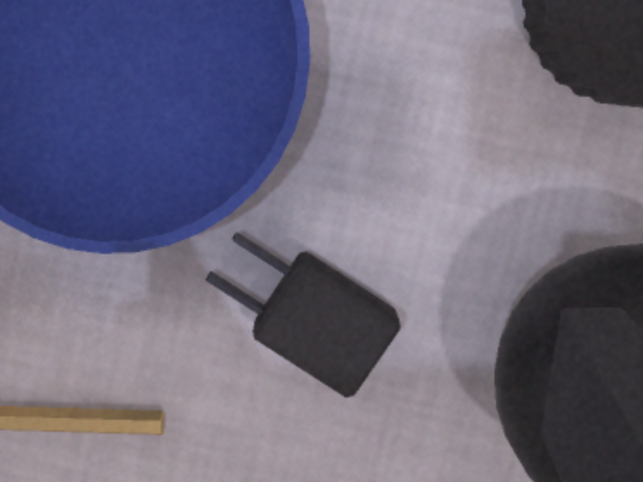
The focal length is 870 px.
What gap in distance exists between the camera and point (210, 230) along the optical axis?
23.5 centimetres

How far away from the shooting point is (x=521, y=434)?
19.9 cm

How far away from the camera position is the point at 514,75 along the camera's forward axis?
22.9 cm

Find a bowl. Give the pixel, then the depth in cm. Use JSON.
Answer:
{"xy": [108, 47], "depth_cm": 22.2}

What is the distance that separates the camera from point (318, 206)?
23.5 cm

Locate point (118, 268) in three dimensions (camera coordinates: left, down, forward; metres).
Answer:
(0.056, 0.008, 0.237)

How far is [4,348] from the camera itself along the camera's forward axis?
0.24 meters

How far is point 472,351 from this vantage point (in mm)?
243

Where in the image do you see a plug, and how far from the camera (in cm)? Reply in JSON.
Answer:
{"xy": [318, 320], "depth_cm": 22.4}

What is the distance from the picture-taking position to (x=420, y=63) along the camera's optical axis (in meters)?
0.23

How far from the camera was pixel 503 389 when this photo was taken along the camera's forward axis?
20.5cm
